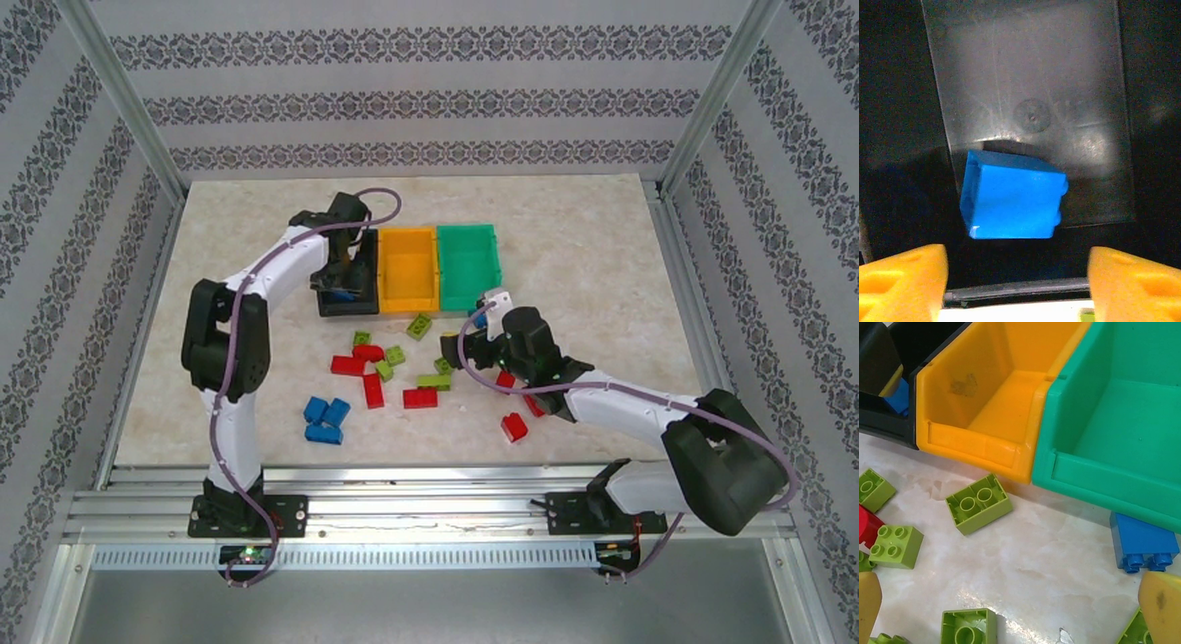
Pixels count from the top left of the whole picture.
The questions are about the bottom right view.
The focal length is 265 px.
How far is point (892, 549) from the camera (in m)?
0.21
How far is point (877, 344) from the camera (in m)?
0.20
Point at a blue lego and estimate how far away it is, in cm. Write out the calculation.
Location: (1143, 542)
Edges: (1131, 573), (1148, 524)
Size in the image = √((1148 − 1131)² + (573 − 524)²) = 52 px
True size ≈ 3.4 cm
Distance from the camera = focal length × true size ÷ size in the image = 265 × 3.4 ÷ 52 = 17.3 cm
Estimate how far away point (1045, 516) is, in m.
0.22
